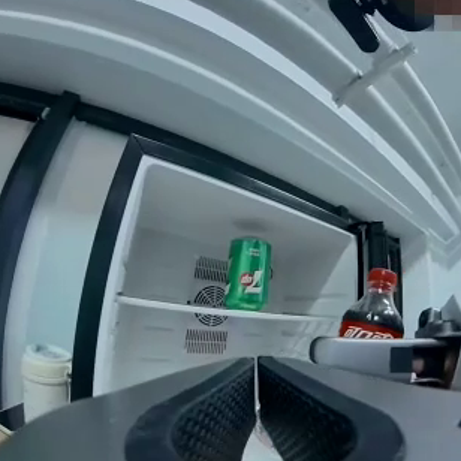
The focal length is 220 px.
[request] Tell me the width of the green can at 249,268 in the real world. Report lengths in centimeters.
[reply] 5.9
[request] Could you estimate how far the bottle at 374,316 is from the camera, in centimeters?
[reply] 17.9
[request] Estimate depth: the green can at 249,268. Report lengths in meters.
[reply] 0.322
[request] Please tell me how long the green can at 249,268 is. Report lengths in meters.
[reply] 0.105
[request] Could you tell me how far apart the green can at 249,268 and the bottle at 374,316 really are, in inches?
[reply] 7.2
